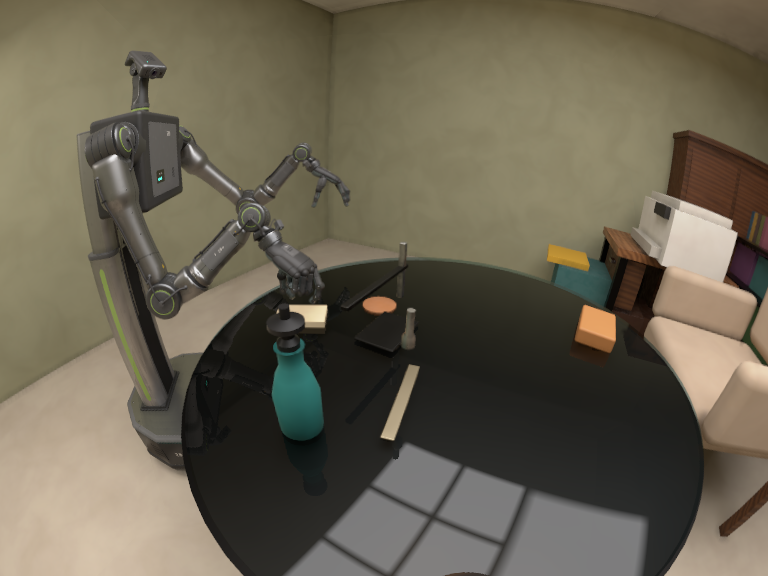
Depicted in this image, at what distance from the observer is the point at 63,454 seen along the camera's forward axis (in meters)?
0.896

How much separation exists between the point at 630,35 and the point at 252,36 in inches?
132.21

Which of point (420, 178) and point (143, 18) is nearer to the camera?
point (143, 18)

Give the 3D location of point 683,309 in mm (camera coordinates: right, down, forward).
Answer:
(1574, 113, 1188)

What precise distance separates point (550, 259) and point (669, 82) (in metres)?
2.063

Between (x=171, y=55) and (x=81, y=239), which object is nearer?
(x=81, y=239)

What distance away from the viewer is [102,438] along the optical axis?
107.4 centimetres

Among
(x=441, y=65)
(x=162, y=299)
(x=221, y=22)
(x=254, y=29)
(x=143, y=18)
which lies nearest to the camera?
(x=162, y=299)

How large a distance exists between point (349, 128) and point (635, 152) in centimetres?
293.3

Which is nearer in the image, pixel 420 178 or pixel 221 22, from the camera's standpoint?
pixel 221 22

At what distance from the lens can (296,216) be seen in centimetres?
341.1

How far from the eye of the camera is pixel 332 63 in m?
3.085

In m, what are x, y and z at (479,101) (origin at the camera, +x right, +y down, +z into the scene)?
(0.886, -1.731, 2.581)

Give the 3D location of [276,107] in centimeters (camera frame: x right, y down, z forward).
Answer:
(-104.0, -174.6, 268.7)

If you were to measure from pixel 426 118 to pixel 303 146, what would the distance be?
219.1cm

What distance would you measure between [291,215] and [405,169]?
4.280 feet

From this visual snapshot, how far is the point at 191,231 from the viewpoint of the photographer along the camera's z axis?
230.6 cm

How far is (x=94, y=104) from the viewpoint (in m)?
1.255

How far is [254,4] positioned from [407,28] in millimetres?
1529

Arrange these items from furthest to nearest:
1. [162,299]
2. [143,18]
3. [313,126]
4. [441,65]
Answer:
[313,126]
[441,65]
[143,18]
[162,299]

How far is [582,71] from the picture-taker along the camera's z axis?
2006 millimetres

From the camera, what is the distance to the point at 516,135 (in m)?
2.550

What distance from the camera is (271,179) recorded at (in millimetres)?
1224
